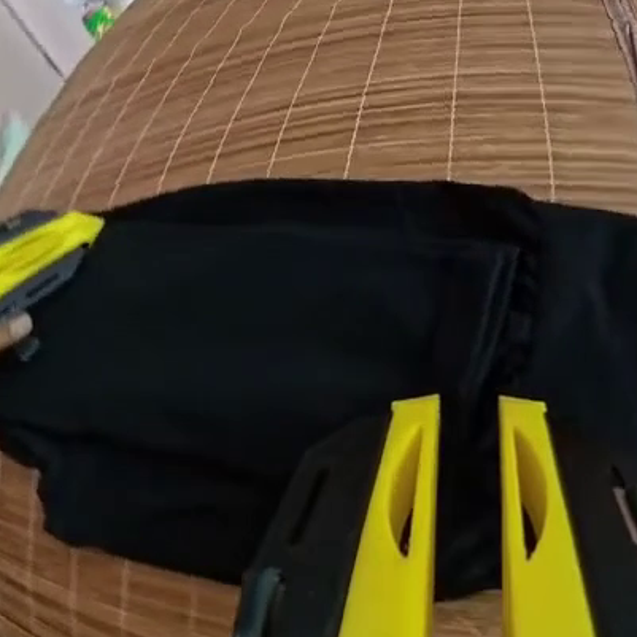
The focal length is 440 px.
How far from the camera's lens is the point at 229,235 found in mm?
296

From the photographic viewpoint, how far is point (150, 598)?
235 millimetres

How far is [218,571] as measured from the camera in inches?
8.42

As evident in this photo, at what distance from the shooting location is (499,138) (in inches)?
10.75

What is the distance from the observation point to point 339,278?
0.24 meters

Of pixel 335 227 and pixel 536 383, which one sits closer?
pixel 536 383

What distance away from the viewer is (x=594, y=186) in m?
0.23

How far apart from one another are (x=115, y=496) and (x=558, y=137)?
359 millimetres

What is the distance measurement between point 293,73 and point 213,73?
4.50 inches

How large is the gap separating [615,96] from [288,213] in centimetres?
24.3

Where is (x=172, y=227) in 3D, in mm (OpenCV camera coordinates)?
(-107, -67, 329)

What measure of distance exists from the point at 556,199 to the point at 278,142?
214 mm

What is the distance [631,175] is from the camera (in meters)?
0.23

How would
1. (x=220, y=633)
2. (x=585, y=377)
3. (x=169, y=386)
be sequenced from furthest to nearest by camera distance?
(x=169, y=386), (x=220, y=633), (x=585, y=377)

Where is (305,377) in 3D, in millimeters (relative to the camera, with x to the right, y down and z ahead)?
(-7, 29, 228)

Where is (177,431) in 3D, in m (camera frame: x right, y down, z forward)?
(-0.082, 0.059, 0.249)

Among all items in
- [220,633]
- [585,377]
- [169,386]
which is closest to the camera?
[585,377]

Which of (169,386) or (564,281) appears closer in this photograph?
(564,281)

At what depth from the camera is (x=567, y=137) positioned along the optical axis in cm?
25.5

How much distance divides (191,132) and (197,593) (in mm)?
373

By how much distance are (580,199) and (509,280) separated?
88mm

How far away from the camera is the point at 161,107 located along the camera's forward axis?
469 millimetres
